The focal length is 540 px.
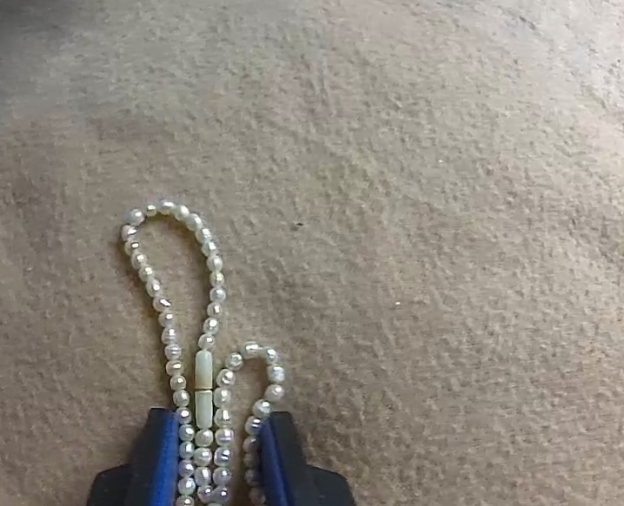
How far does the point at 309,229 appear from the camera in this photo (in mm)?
135

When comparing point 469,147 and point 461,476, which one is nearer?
point 461,476

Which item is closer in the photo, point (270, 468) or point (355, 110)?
point (270, 468)

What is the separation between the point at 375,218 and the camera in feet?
0.45

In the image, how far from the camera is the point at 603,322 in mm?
124

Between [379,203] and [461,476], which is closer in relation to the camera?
[461,476]

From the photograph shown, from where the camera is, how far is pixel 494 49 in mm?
155

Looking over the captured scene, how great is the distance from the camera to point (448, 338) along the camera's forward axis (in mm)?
125

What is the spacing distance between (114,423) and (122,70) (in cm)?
10.9

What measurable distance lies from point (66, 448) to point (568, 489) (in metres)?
0.13

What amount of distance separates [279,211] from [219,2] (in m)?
0.08

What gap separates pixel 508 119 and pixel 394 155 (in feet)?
0.12

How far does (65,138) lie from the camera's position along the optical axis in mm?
149

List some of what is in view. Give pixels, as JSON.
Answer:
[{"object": "bunched pearl necklace", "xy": [208, 429]}]

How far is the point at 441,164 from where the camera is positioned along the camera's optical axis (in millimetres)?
141

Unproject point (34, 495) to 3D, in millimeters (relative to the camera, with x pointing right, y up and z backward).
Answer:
(-69, -63, -114)

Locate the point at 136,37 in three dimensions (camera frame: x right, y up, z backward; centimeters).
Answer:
(-5.6, 7.3, -16.2)

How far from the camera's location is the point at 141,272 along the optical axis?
5.16 inches
